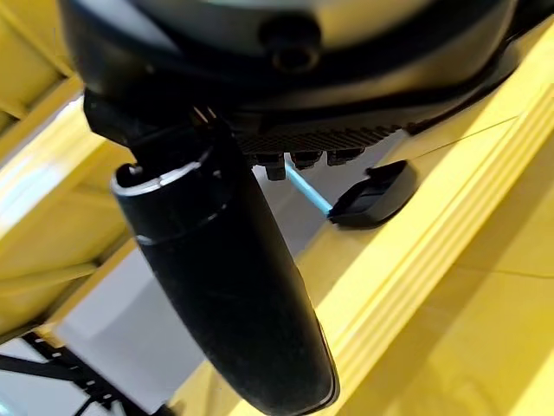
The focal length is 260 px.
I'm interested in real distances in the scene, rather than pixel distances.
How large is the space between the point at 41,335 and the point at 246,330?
2.739 ft

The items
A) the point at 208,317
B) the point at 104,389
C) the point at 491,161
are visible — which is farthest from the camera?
the point at 104,389

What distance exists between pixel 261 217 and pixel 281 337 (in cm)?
3.5

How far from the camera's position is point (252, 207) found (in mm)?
65

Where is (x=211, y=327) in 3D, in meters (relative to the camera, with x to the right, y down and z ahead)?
(-0.018, 0.031, 0.072)

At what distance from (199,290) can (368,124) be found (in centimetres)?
6.0

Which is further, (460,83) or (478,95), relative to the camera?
(478,95)

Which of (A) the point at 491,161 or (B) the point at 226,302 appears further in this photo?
(A) the point at 491,161

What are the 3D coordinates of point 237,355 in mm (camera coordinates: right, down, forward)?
(-11, 41, 76)

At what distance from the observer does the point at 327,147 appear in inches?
3.08

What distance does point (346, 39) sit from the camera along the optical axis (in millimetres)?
47

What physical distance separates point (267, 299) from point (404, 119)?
61 millimetres

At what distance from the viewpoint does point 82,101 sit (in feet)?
0.201

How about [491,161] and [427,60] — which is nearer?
[427,60]

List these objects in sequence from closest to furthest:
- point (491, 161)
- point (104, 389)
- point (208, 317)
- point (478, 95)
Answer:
point (208, 317) < point (491, 161) < point (478, 95) < point (104, 389)

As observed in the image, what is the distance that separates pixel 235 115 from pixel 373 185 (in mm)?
515

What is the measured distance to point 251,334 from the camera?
0.240ft

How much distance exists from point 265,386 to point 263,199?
5.8cm

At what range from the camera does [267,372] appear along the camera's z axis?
79 millimetres

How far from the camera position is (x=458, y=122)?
0.468m

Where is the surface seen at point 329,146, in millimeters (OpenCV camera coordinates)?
(16, -20, 78)

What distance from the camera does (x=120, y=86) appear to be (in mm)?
56

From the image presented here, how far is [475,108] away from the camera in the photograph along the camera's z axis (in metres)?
0.448
